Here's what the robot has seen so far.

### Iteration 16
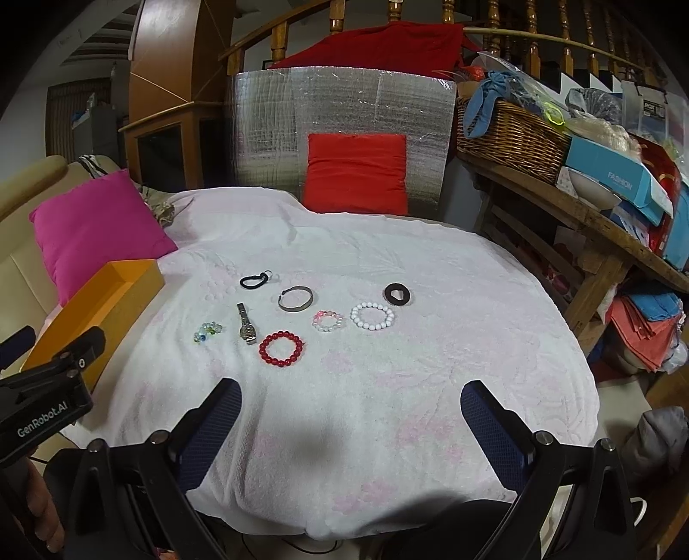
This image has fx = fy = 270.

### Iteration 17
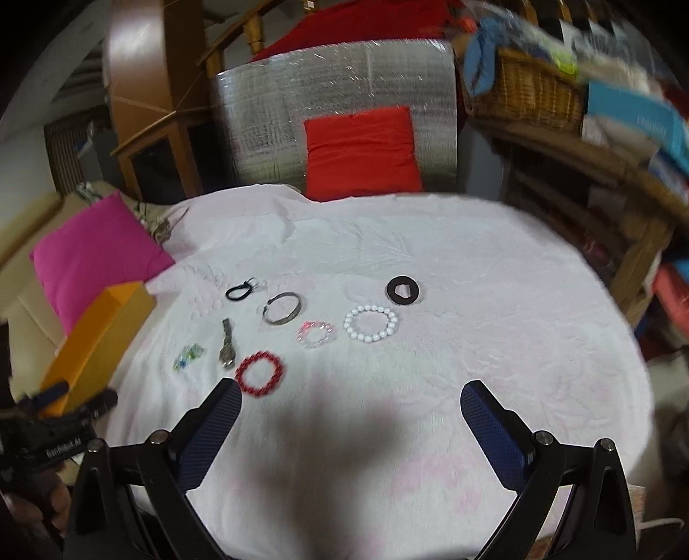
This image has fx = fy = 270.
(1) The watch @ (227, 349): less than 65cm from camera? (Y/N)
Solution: Y
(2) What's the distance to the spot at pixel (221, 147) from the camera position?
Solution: roughly 96.1cm
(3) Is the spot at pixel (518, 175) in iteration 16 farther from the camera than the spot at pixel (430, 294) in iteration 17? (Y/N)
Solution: Y
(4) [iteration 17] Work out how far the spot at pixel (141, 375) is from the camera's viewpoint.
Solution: roughly 31.0cm
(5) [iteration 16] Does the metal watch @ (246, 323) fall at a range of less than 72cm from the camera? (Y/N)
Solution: Y
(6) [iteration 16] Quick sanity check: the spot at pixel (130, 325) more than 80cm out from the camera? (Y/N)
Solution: N
